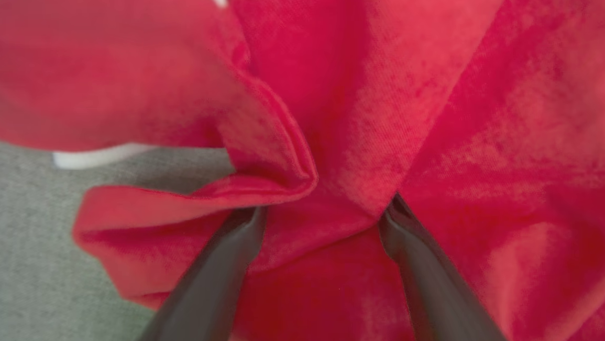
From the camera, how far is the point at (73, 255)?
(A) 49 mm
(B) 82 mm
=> (B) 82 mm
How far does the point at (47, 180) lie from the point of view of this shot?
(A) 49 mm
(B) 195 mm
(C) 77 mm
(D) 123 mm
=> (C) 77 mm
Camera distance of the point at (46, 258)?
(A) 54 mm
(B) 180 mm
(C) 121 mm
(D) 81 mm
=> (D) 81 mm
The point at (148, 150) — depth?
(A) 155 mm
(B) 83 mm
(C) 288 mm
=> (B) 83 mm
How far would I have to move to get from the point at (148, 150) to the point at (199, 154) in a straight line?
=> 16 mm
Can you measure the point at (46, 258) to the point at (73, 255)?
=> 8 mm
